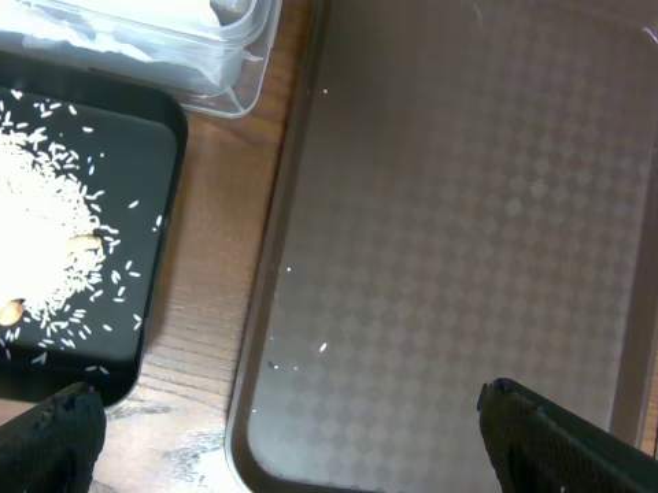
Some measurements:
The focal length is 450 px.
[request] If you want to line up with the brown tray @ column 474, row 211, is it a left or a right move? Answer in a sentence.
[reply] Relative to my fingers, the brown tray @ column 474, row 211 is on my right.
[request] How far forward until the jaws are level with the brown tray @ column 474, row 211? Answer in a sentence.
[reply] The fingertips would draw even with the brown tray @ column 474, row 211 after a forward move of 231 mm.
